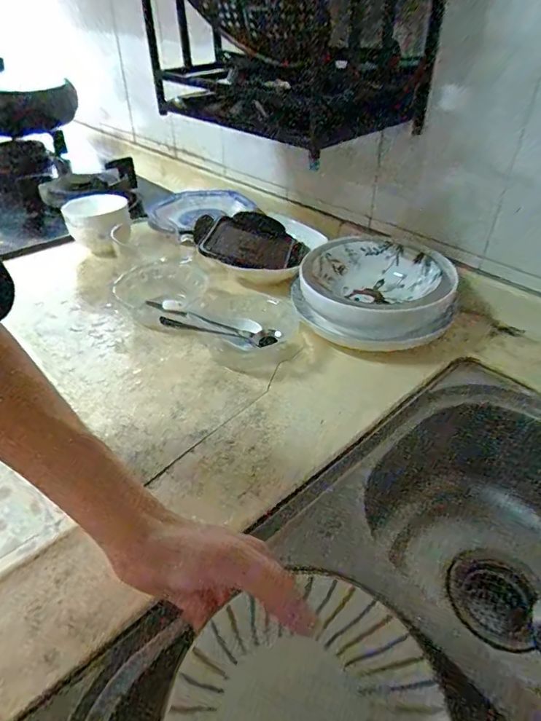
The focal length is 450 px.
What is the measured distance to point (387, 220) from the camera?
0.737 metres

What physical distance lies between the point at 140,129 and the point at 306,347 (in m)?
0.909

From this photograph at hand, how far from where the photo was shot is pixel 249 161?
890 mm

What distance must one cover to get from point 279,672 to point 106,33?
52.46 inches

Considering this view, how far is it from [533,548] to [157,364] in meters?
0.522

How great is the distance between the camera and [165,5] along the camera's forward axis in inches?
24.81

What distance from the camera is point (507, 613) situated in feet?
1.758

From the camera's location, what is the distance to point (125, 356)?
0.587 m

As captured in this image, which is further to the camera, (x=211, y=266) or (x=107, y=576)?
(x=211, y=266)

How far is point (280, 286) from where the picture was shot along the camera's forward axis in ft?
2.258

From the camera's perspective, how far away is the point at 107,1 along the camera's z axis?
102.5cm

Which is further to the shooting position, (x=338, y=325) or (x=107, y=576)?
(x=338, y=325)

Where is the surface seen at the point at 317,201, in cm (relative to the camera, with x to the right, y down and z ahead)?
(8.4, -28.5, 80.3)

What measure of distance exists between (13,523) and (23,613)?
111.5 centimetres

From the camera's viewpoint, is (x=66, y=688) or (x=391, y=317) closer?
(x=66, y=688)

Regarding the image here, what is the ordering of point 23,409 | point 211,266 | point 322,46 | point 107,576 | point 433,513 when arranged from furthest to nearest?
point 211,266, point 433,513, point 322,46, point 107,576, point 23,409

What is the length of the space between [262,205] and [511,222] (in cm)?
45.6

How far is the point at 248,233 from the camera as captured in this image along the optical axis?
0.773 metres

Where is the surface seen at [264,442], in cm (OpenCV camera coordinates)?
(-0.7, 8.6, 47.2)

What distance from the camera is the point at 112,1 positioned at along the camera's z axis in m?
1.006

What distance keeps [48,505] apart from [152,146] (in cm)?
105.2

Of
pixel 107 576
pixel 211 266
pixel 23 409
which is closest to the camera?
pixel 23 409

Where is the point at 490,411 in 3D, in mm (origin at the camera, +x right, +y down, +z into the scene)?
(274, 63, 559)
